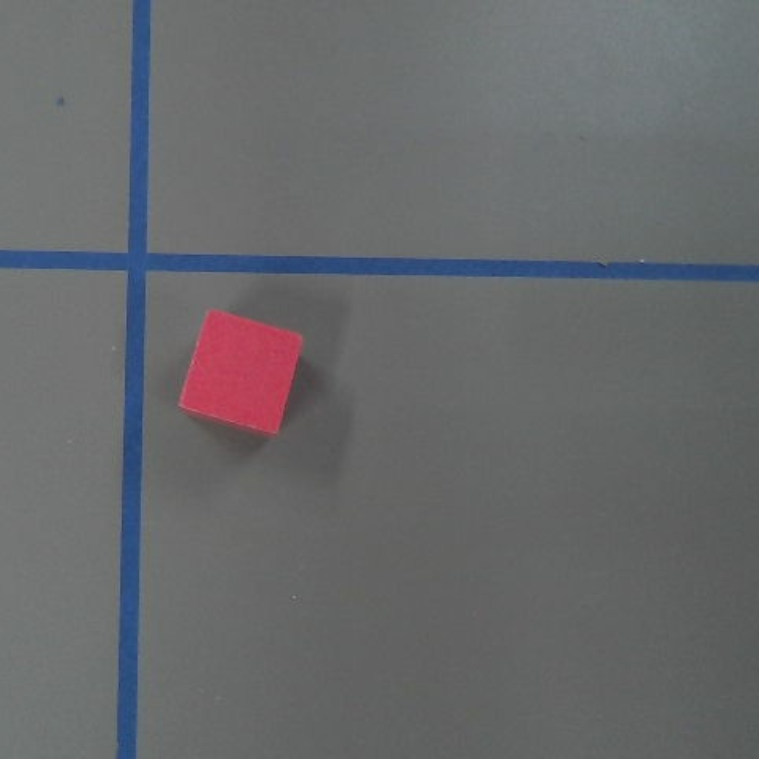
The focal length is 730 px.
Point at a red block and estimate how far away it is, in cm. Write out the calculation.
Pixel: (245, 359)
Edges: (227, 422), (256, 322)
Size in the image = √((256 - 227)² + (422 - 322)²) = 104 px
True size ≈ 5.1 cm
Distance from the camera = focal length · true size / size in the image = 730 · 5.1 / 104 = 35.8 cm
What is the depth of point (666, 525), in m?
0.419
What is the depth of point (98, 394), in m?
0.400
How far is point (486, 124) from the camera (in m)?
0.433
